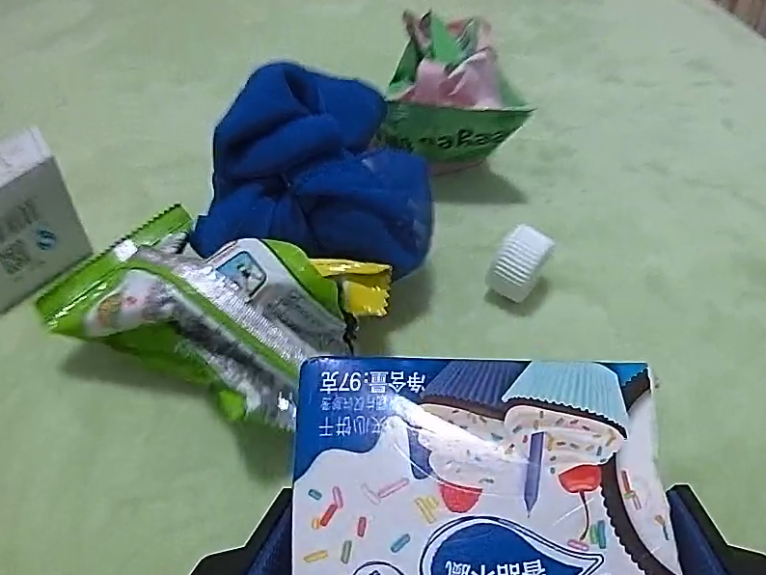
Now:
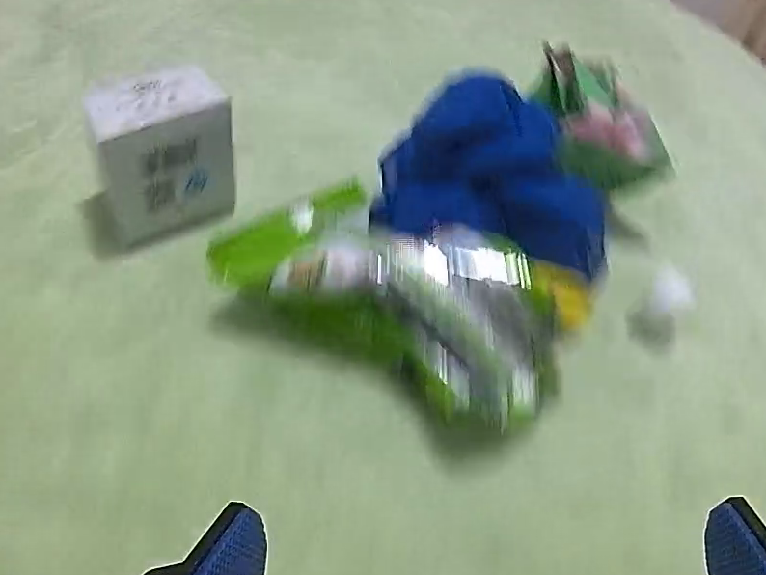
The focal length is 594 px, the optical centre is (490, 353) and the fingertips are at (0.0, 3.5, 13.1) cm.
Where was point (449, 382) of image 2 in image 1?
[245, 395]
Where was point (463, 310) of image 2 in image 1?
[247, 318]
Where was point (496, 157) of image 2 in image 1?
[277, 151]
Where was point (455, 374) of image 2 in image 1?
[251, 386]
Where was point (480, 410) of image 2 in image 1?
[269, 419]
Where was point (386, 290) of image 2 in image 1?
[176, 312]
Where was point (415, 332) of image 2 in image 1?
[208, 349]
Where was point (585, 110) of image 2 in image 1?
[419, 74]
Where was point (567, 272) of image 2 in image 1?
[375, 252]
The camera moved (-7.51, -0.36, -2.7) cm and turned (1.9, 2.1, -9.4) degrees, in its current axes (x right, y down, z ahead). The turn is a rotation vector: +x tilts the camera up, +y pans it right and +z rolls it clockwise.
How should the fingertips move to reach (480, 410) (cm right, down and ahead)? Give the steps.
In image 1: (269, 419)
Lens distortion: small
Without the rotation = (269, 419) rotated by (-1.9, -2.1, 9.4) degrees = (234, 401)
Disparity in x = 234 − 480 = -246 px
Pixels from centre = 234 − 490 = -256 px
Depth = (focal length × move right − pixels from centre × move ahead) ÷ disparity = (594 × (-7.51) − (-256) × (-2.7)) ÷ (-246) = (-4460.94 − 691.2) ÷ (-246) = -5152.14 ÷ (-246) = 20.9 cm
Right of the camera = (x − centre x) × depth ÷ focal length = (480 − 490) × 20.9 ÷ 594 = -0.4 cm
Down from the camera = (y − centre y) × depth ÷ focal length = (410 − 353) × 20.9 ÷ 594 = 2.0 cm
Offset = (right, down, depth) − fingertips = (-0.4, 2.0, 20.9) − (0.0, 3.5, 13.1) = (-0.4, -1.5, 7.8) cm
Would the fingertips close on that exact spot? no
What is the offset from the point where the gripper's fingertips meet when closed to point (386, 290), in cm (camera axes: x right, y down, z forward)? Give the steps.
In image 1: (176, 312)
Lens distortion: too large to triangulate
Depth ≈ 20.4 cm
Right of the camera = (x − centre x) × depth ÷ focal length = (386 − 490) × 20.4 ÷ 594 = -3.6 cm
Down from the camera = (y − centre y) × depth ÷ focal length = (290 − 353) × 20.4 ÷ 594 = -2.2 cm
Offset = (right, down, depth) − fingertips = (-3.6, -2.2, 20.4) − (0.0, 3.5, 13.1) = (-3.6, -5.7, 7.3) cm
Would the fingertips close on that exact spot? no
